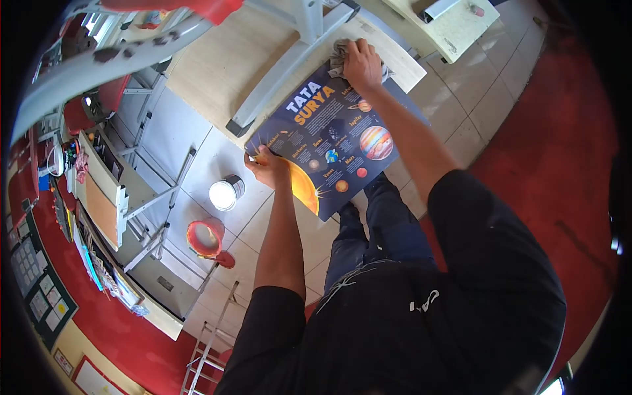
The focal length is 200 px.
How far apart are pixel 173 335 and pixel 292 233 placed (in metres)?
1.545

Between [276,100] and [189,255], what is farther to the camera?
[189,255]

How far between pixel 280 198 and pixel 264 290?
22.1 centimetres

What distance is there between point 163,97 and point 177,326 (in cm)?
162.7

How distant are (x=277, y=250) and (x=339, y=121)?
33.2 centimetres

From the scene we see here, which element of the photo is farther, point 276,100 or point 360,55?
point 276,100

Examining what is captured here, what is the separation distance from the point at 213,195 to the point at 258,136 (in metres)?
0.750

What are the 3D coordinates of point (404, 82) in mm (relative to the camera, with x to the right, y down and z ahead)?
(230, -312, 422)

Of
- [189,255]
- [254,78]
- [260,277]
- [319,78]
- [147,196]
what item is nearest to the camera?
[260,277]

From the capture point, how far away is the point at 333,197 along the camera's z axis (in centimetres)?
53.8

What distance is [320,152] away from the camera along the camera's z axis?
1.634 feet

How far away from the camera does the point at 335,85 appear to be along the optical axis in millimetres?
721

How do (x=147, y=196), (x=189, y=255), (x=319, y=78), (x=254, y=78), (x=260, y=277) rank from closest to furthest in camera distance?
1. (x=260, y=277)
2. (x=254, y=78)
3. (x=319, y=78)
4. (x=147, y=196)
5. (x=189, y=255)

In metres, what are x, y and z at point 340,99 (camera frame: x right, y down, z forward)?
(0.060, -0.251, 0.445)

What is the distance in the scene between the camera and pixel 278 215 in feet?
1.392

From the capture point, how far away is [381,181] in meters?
0.852

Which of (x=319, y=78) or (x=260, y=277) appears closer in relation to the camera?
(x=260, y=277)

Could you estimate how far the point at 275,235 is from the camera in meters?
0.379

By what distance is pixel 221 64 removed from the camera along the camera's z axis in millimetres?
415

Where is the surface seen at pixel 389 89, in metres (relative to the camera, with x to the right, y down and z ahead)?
(0.183, -0.280, 0.421)

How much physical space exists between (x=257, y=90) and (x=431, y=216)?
0.439m

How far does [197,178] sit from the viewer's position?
126.1cm

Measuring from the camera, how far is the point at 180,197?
4.342 ft
